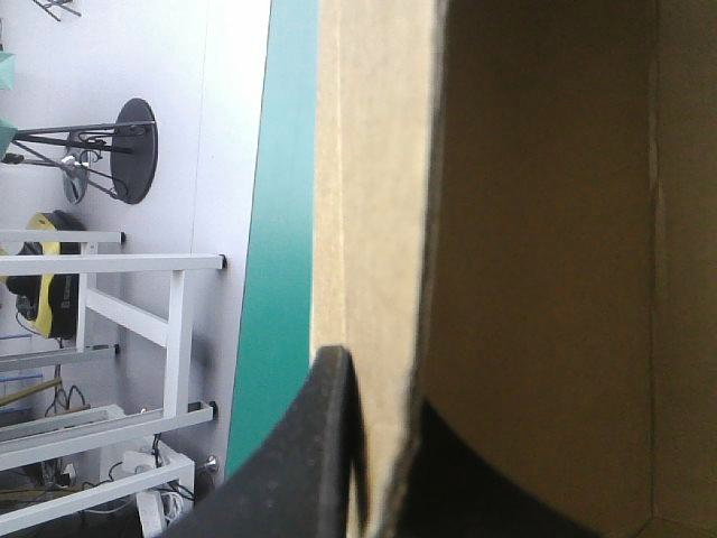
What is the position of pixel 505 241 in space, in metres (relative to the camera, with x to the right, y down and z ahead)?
(0.053, 0.000, 0.195)

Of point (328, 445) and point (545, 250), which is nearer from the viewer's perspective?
point (328, 445)

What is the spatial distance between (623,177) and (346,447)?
0.594ft

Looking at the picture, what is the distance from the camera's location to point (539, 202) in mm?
203

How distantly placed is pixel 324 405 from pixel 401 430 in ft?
0.063

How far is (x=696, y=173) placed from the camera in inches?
8.61

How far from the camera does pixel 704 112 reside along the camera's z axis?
21.8 cm

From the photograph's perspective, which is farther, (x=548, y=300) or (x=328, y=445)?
(x=548, y=300)

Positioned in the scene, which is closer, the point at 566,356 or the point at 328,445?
the point at 328,445

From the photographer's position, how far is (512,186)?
19.7 centimetres

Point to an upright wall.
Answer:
(370, 224)

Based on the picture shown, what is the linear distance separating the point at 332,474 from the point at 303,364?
338 mm

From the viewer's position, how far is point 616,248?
0.219 m

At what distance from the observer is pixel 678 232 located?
0.730 ft

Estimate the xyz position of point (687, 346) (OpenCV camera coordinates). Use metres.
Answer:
(0.131, 0.041, 0.220)

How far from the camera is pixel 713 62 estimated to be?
0.710ft

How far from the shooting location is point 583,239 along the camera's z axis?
212mm

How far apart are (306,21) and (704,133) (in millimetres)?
275
